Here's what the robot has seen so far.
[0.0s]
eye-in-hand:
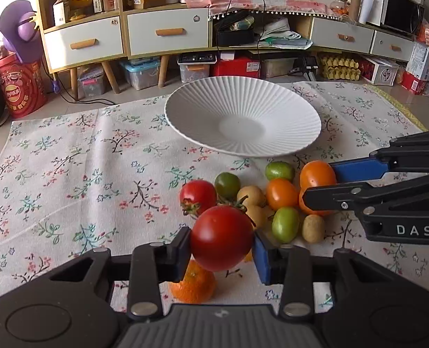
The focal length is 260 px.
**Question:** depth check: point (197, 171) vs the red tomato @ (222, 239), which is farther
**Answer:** Point (197, 171).

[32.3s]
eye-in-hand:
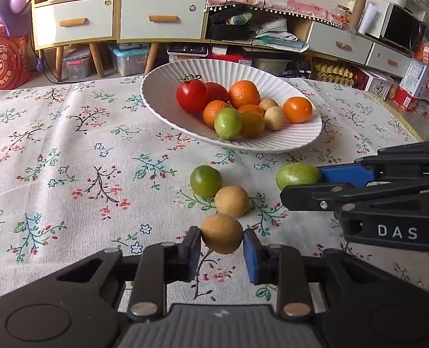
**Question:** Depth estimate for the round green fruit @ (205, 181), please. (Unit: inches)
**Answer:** 8.4 inches.

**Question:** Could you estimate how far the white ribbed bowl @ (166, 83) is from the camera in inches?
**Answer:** 11.7 inches.

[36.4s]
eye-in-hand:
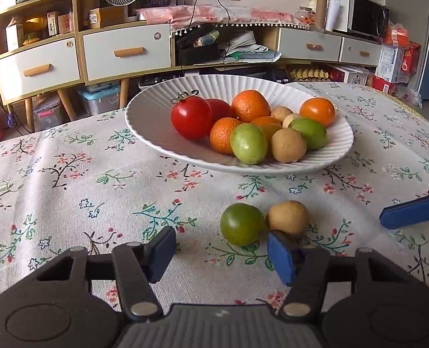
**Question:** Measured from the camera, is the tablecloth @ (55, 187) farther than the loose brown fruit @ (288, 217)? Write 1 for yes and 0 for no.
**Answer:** 1

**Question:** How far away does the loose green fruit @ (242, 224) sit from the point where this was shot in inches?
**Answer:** 5.9 inches.

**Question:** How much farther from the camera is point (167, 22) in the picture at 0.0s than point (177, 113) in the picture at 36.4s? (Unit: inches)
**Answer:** 30.1 inches.

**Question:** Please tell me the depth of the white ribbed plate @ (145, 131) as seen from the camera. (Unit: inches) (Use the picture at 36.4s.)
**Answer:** 7.5 inches.

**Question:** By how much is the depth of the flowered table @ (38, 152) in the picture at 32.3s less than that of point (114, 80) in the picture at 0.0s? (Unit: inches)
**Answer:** 35.6 inches.

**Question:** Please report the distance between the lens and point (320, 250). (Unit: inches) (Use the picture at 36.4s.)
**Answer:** 3.7 inches.

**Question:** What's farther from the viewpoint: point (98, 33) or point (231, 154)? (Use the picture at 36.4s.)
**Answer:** Point (98, 33).

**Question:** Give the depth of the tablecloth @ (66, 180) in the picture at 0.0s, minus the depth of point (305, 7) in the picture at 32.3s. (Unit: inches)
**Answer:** -29.8 inches.

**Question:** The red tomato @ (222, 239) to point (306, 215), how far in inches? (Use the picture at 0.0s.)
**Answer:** 6.0 inches.

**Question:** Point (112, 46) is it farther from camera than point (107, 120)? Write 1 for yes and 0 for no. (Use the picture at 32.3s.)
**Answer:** 1

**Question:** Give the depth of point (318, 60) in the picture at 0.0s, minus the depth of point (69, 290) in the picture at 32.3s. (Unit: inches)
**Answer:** 49.2 inches.

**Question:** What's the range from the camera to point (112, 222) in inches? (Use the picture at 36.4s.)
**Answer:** 6.6 inches.

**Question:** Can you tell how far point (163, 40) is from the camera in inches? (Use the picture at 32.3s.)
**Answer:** 39.7 inches.

